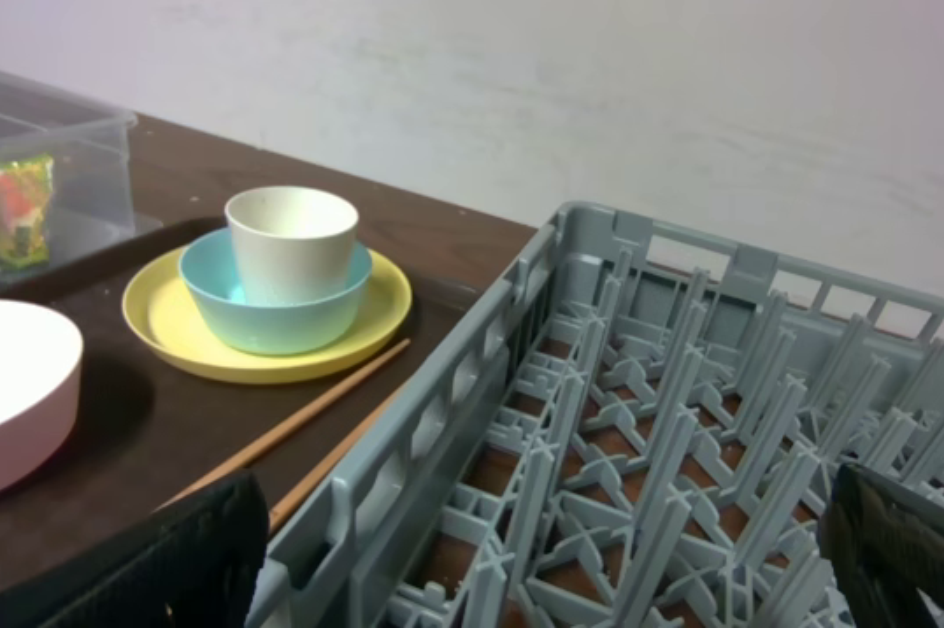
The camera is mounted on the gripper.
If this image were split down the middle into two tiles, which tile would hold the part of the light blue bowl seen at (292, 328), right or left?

left

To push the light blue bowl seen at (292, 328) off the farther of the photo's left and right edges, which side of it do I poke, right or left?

left

